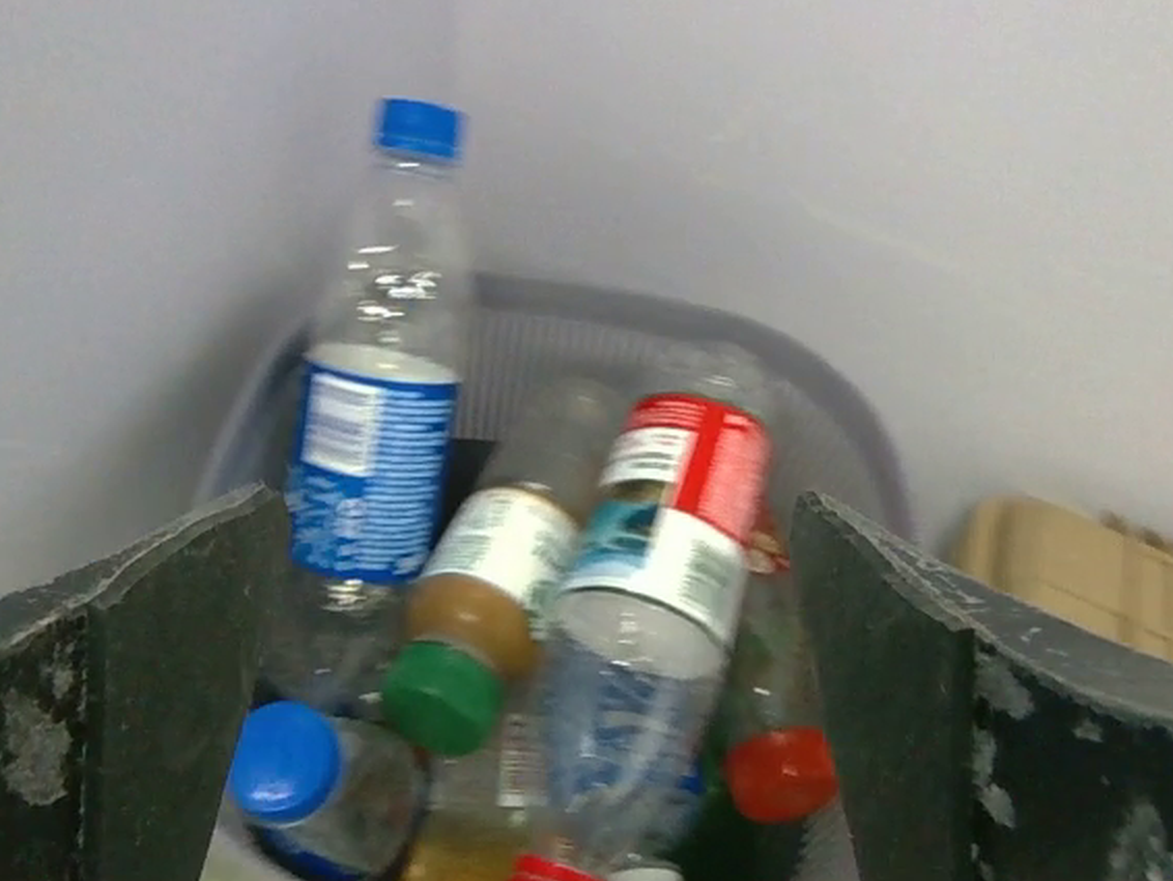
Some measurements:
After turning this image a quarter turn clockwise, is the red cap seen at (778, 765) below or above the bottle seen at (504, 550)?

Below.

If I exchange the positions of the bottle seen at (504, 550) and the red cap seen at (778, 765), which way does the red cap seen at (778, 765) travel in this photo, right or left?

Left.

